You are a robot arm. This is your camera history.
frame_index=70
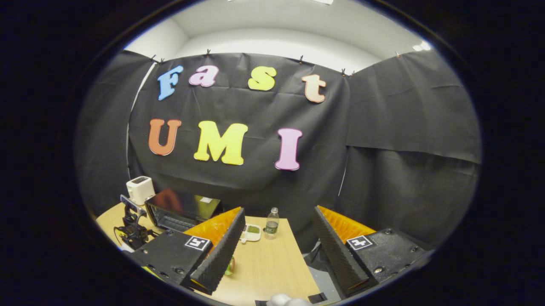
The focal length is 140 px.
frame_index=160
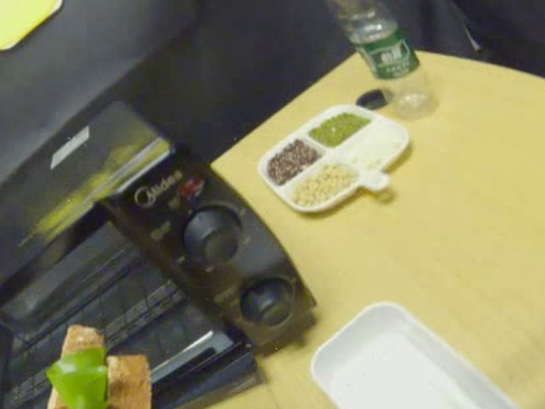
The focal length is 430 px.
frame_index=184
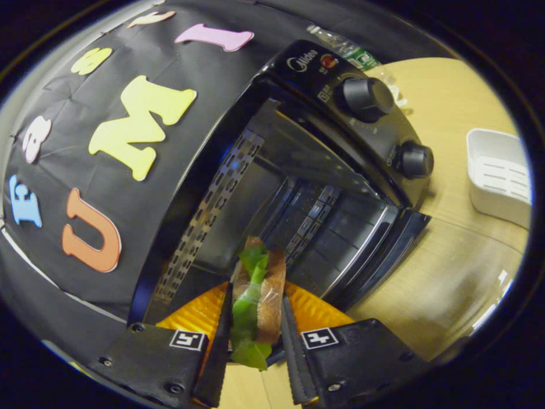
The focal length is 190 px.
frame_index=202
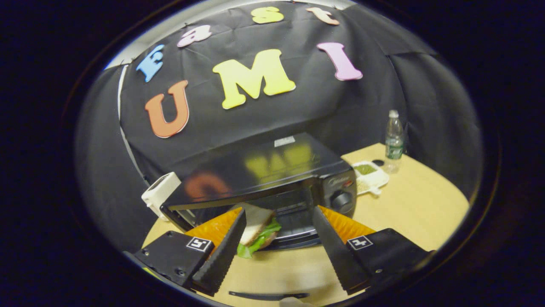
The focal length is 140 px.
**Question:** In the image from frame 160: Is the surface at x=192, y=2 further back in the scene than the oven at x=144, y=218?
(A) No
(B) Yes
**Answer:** (B)

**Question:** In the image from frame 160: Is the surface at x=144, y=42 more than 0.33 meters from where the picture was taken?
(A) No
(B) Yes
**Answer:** (B)

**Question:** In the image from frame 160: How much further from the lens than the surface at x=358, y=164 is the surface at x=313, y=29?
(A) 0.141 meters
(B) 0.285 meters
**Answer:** (B)

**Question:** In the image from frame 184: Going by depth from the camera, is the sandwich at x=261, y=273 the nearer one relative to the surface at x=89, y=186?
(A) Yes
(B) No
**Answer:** (A)

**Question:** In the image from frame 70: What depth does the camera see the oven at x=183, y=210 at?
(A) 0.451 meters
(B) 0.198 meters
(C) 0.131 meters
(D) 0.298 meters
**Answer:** (A)

